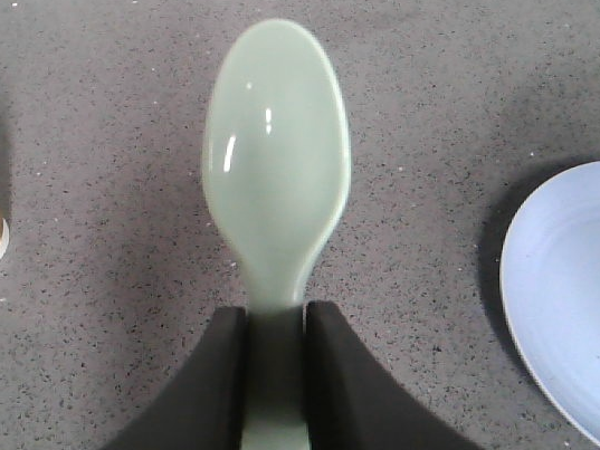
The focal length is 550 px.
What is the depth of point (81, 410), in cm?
36.6
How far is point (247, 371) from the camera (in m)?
0.114
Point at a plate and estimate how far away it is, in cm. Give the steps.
Location: (571, 259)
Edge pixels: (571, 169), (571, 422)
Size in the image = 422 - 169 = 253 px
Real size ≈ 18.1 cm
Distance = focal length × real size / size in the image = 550 × 18.1 / 253 = 39.3 cm
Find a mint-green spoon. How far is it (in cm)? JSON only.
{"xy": [276, 142], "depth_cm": 13.0}
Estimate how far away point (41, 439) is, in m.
0.358
